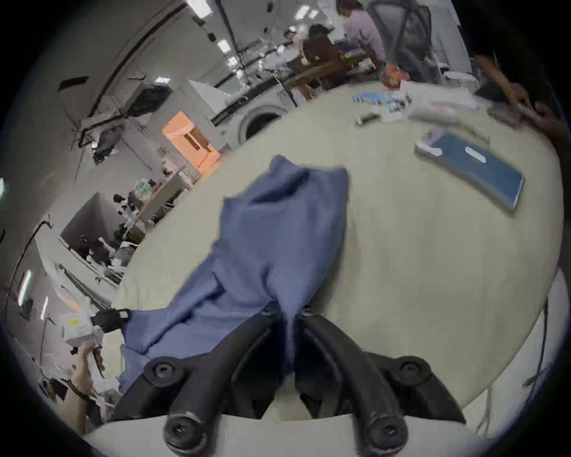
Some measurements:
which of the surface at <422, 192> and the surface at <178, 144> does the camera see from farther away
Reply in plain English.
Ranking the surface at <422, 192> and the surface at <178, 144> by depth, the farther comes out as the surface at <178, 144>.
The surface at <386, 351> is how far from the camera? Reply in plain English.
In this image, the depth of the surface at <386, 351> is roughly 0.08 metres.
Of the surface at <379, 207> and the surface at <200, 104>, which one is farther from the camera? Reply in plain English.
Given the surface at <200, 104> and the surface at <379, 207>, the farther one from the lens is the surface at <200, 104>.
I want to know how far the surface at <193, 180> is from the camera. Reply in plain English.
The surface at <193, 180> lies at roughly 5.38 metres from the camera.
